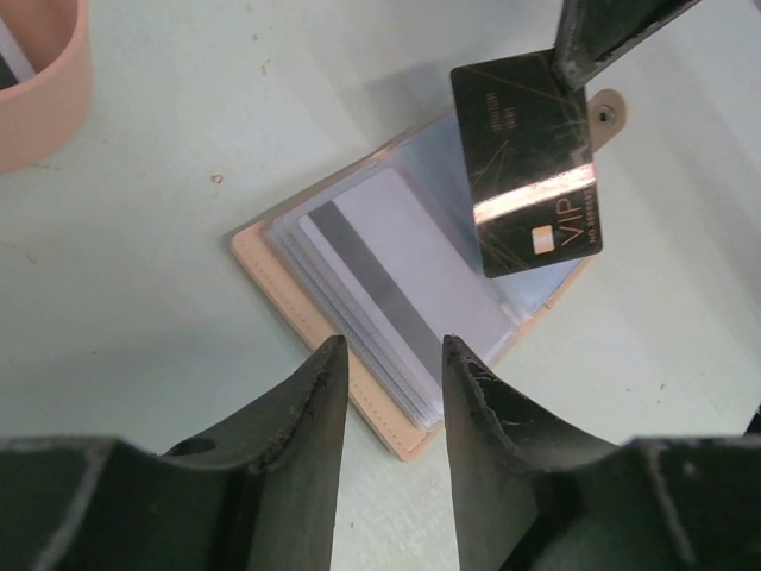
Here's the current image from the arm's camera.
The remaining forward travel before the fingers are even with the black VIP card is 10 centimetres.
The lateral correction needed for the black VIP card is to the right.
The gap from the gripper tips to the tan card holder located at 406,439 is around 6 centimetres.
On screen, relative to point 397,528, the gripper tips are higher.
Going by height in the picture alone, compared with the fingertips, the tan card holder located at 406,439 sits lower.
